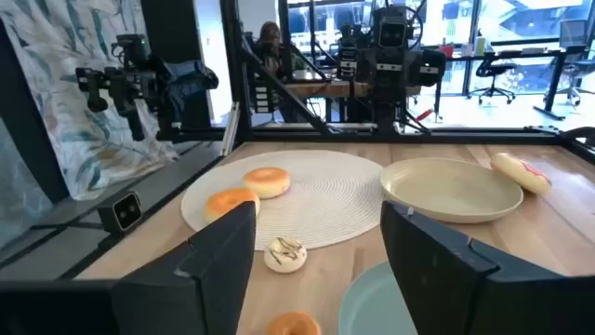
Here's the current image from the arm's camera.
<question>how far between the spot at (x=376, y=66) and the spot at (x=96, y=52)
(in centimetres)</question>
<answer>About 253.7 centimetres.</answer>
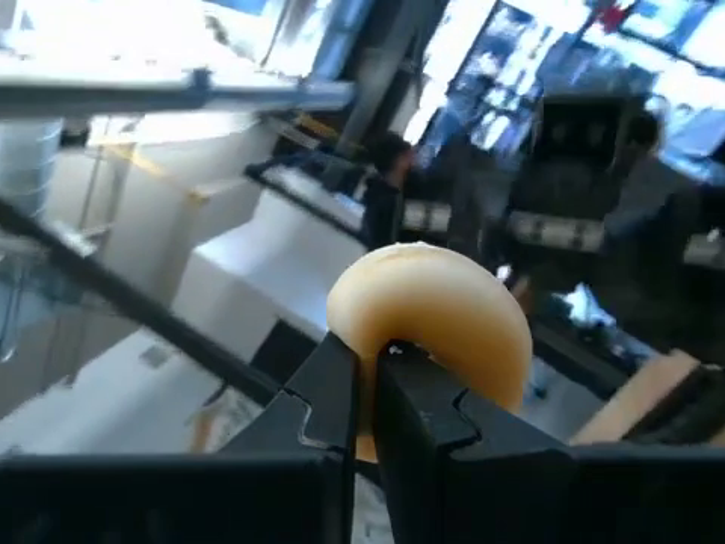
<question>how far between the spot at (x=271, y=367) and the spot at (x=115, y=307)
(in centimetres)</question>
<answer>About 285.1 centimetres.</answer>
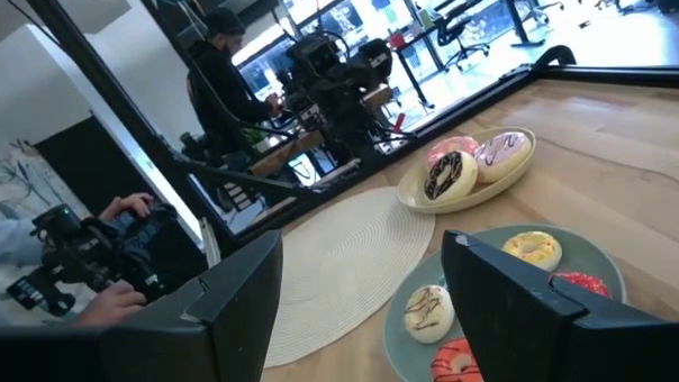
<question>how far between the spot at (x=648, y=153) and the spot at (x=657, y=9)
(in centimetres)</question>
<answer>About 376.2 centimetres.</answer>
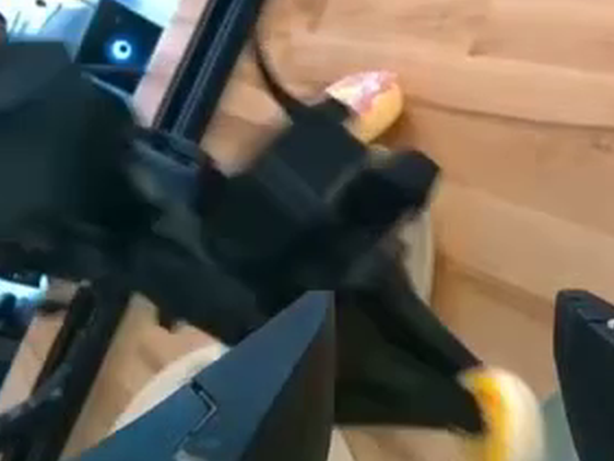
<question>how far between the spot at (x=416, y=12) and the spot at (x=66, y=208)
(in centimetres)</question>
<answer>About 36.2 centimetres.</answer>
